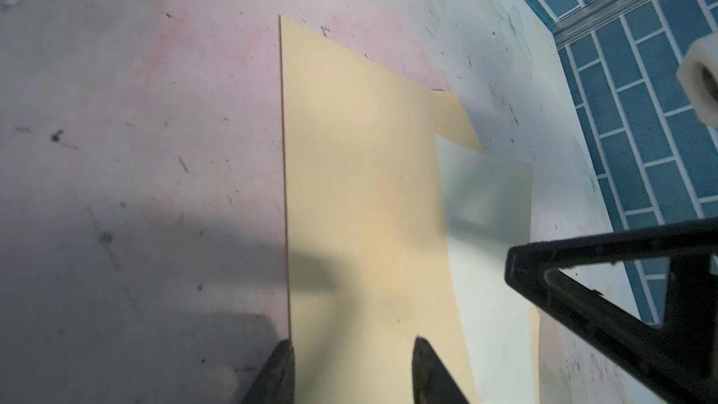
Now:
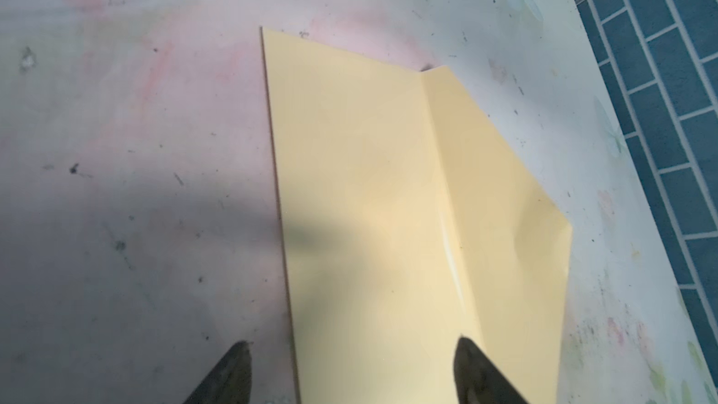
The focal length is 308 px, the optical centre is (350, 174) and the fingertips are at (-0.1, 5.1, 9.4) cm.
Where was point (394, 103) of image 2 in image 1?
[407, 116]
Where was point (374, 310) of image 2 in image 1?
[380, 339]
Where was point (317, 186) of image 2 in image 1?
[326, 196]
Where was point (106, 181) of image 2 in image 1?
[96, 156]
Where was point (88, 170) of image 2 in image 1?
[74, 140]
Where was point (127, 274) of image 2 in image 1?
[112, 275]
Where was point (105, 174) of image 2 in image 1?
[95, 148]
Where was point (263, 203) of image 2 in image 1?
[275, 203]
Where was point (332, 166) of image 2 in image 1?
[344, 174]
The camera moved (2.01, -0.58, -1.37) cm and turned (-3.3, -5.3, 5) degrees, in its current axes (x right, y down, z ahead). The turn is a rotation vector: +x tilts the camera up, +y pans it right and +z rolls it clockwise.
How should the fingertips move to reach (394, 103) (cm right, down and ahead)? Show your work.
Same point in image 1: (407, 116)
Lens distortion: small
Without the rotation = (407, 116) rotated by (3.3, 5.3, -5) degrees = (432, 90)
Disparity in x = 432 - 394 = 38 px
Pixels from centre = 432 - 350 = 82 px
Depth = (focal length * move right - pixels from centre * move ahead) / disparity = (308 * 2.01 - 82 * (-1.37)) / 38 = (619.08 - (-112.34)) / 38 = 731.42 / 38 = 19.2 cm
Right of the camera ~ 2.7 cm
Down from the camera ~ -4.1 cm
From the fingertips = (right, down, depth) - fingertips = (2.7, -4.1, 19.2) - (-0.1, 5.1, 9.4) = (2.8, -9.2, 9.8) cm
Between the fingers? no
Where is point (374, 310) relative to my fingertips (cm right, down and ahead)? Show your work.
Same point in image 1: (380, 339)
Lens distortion: small
Without the rotation = (380, 339) rotated by (3.3, 5.3, -5) degrees = (421, 315)
Disparity in x = 421 - 374 = 47 px
Pixels from centre = 421 - 350 = 71 px
Depth = (focal length * move right - pixels from centre * move ahead) / disparity = (308 * 2.01 - 71 * (-1.37)) / 47 = (619.08 - (-97.27)) / 47 = 716.35 / 47 = 15.2 cm
Right of the camera ~ 1.2 cm
Down from the camera ~ 6.2 cm
From the fingertips = (right, down, depth) - fingertips = (1.2, 6.2, 15.2) - (-0.1, 5.1, 9.4) = (1.3, 1.1, 5.8) cm
Between the fingers? no
